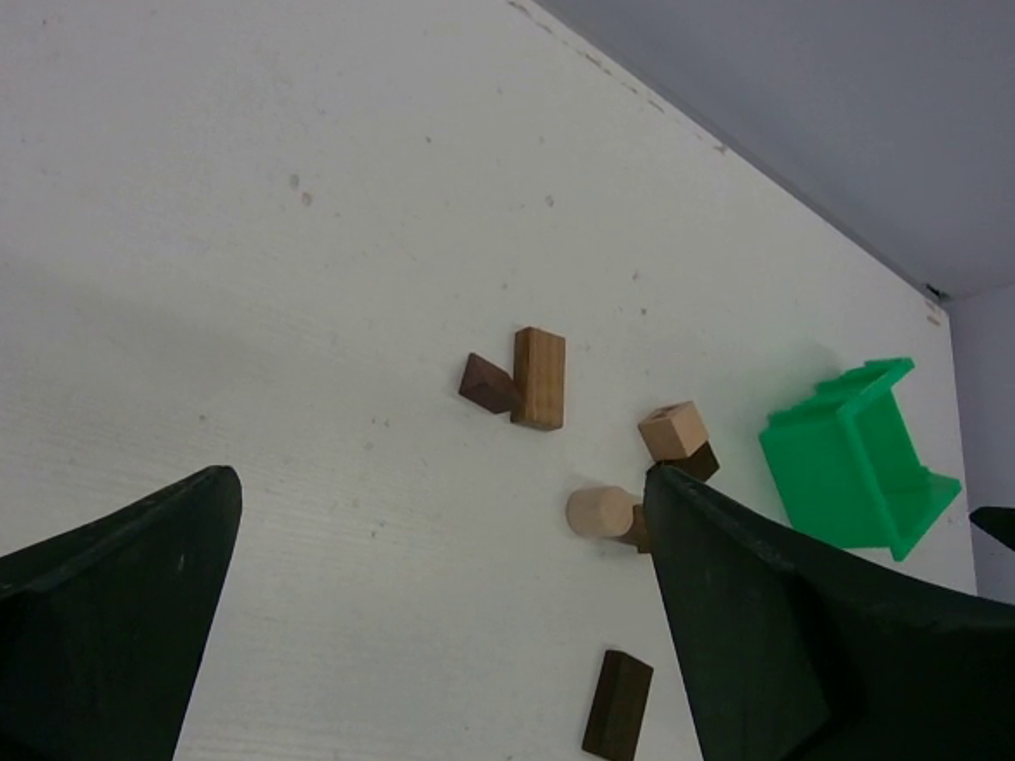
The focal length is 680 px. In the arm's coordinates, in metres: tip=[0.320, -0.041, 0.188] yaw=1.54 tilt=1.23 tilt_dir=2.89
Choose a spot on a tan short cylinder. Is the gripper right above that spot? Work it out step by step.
Tan short cylinder: at (597, 512)
Spot straight below the gripper: (222, 568)
Offset right in the picture ≈ 0.203 m
Offset up in the picture ≈ 0.039 m
Picture right, in the arm's axes = (cos(yaw), sin(yaw)) = (cos(1.54), sin(1.54)) = (0.031, 1.000)
Picture up, in the arm's axes = (-sin(yaw), cos(yaw)) = (-1.000, 0.031)
Move = offset right × picture right + offset up × picture up = 0.203 × (0.031, 1.000) + 0.039 × (-1.000, 0.031) = (-0.033, 0.204) m
New position = tip + move = (0.320, -0.041) + (-0.033, 0.204) = (0.287, 0.163) m
Distance to move = √((-0.033)² + 0.204²) = 0.207 m
Lined up (within 0.02 m)? 0.207 ≥ 0.02, so no
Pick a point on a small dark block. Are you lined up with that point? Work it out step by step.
Small dark block: at (486, 386)
Spot straight below the gripper: (222, 568)
Offset right in the picture ≈ 0.127 m
Offset up in the picture ≈ 0.104 m
Picture right, in the arm's axes = (cos(yaw), sin(yaw)) = (cos(1.54), sin(1.54)) = (0.031, 1.000)
Picture up, in the arm's axes = (-sin(yaw), cos(yaw)) = (-1.000, 0.031)
Move = offset right × picture right + offset up × picture up = 0.127 × (0.031, 1.000) + 0.104 × (-1.000, 0.031) = (-0.100, 0.130) m
New position = tip + move = (0.320, -0.041) + (-0.100, 0.130) = (0.220, 0.089) m
Distance to move = √((-0.100)² + 0.130²) = 0.164 m
Lined up (within 0.02 m)? 0.164 ≥ 0.02, so no
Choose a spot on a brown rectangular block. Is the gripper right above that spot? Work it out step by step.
Brown rectangular block: at (540, 351)
Spot straight below the gripper: (222, 568)
Offset right in the picture ≈ 0.169 m
Offset up in the picture ≈ 0.136 m
Picture right, in the arm's axes = (cos(yaw), sin(yaw)) = (cos(1.54), sin(1.54)) = (0.031, 1.000)
Picture up, in the arm's axes = (-sin(yaw), cos(yaw)) = (-1.000, 0.031)
Move = offset right × picture right + offset up × picture up = 0.169 × (0.031, 1.000) + 0.136 × (-1.000, 0.031) = (-0.131, 0.173) m
New position = tip + move = (0.320, -0.041) + (-0.131, 0.173) = (0.189, 0.132) m
Distance to move = √((-0.131)² + 0.173²) = 0.217 m
Lined up (within 0.02 m)? 0.217 ≥ 0.02, so no
